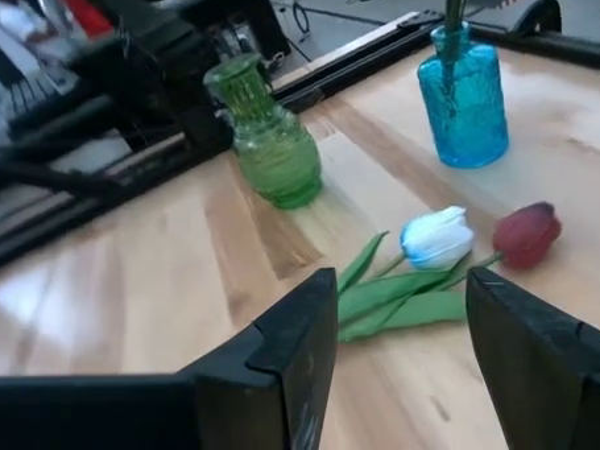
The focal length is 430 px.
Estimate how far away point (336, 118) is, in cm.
53.0
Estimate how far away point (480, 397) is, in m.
0.22
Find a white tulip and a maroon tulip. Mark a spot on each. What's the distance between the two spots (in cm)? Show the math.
White tulip: at (435, 234), depth ≈ 26.8 cm
Maroon tulip: at (526, 232), depth ≈ 25.5 cm
Gap across the image ≈ 5.2 cm
Depth gap = 26.8 − 25.5 = 1.3 cm
Straight-line distance = √(gap across the image² + depth gap²) = √(5.2² + 1.3²) = 5.4 cm
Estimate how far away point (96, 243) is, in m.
0.49
